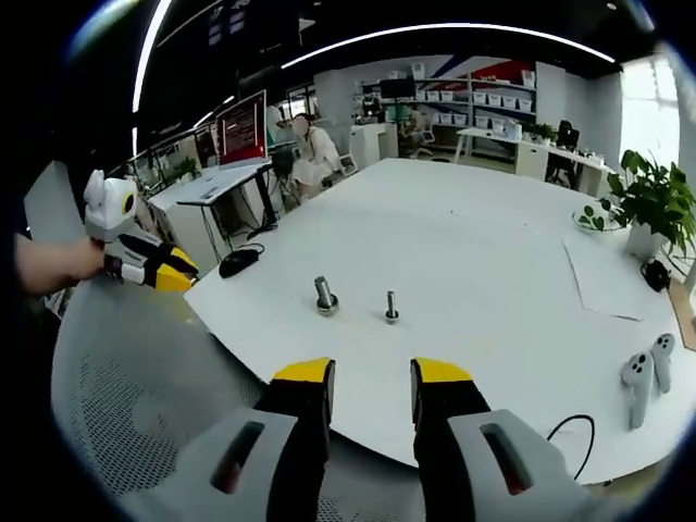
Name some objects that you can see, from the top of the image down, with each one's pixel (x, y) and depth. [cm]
white storage bin: [418, 72]; 417.3 cm
white storage bin: [480, 98]; 381.3 cm
white storage bin: [460, 120]; 443.5 cm
white storage bin: [480, 121]; 416.8 cm
computer monitor: [241, 128]; 62.7 cm
black computer mouse: [238, 260]; 49.3 cm
metal bolt: [326, 302]; 35.5 cm
metal bolt: [392, 315]; 33.3 cm

